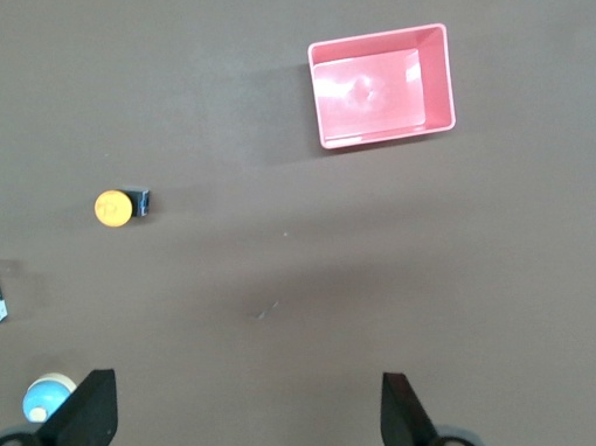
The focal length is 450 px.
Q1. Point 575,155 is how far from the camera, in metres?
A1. Roughly 0.564 m.

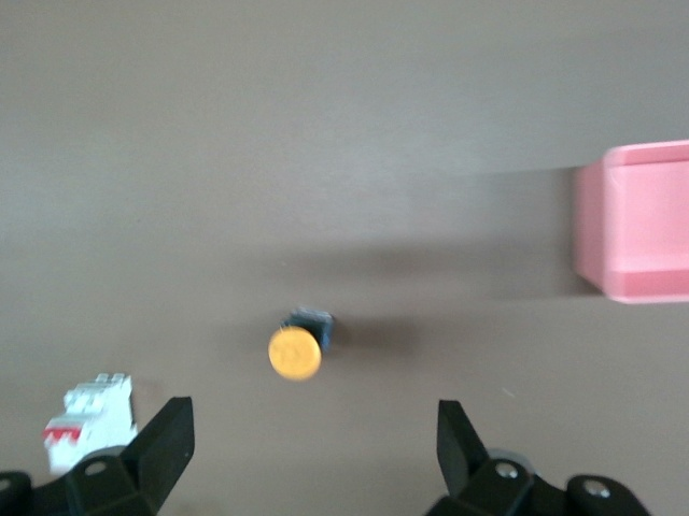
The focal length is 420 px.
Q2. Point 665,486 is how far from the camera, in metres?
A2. Roughly 0.378 m.

